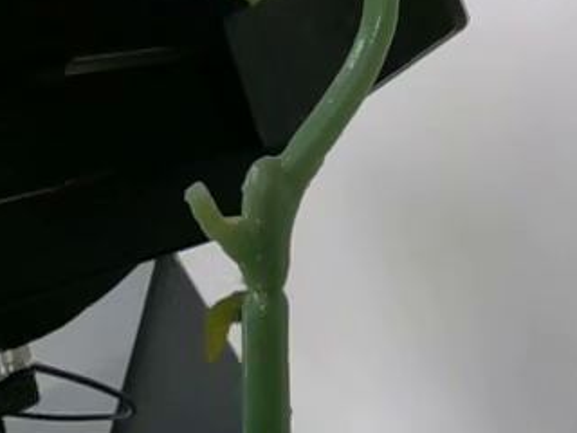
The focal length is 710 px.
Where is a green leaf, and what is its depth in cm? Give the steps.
Location: (220, 318)
Edge pixels: (206, 344), (238, 290)
Apparent size = sqrt((238 - 206)**2 + (344 - 290)**2) = 63 px
Actual size ~ 6.8 cm
Distance from the camera = focal length * actual size / apparent size = 710 * 6.8 / 63 = 76.6 cm
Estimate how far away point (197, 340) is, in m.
2.58
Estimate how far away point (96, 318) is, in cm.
294.8
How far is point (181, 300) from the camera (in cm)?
275.5
